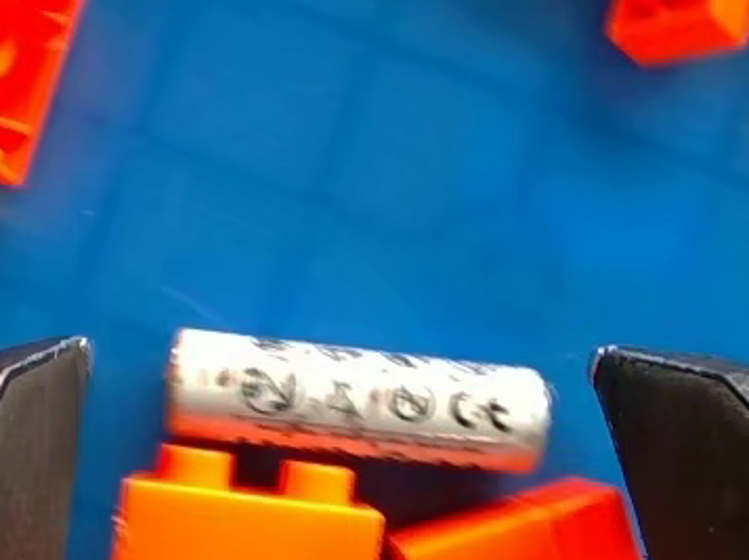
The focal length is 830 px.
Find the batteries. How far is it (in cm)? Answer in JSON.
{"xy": [359, 401], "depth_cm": 10.6}
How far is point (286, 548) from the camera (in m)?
0.10
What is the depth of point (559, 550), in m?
0.10
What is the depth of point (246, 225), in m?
0.12
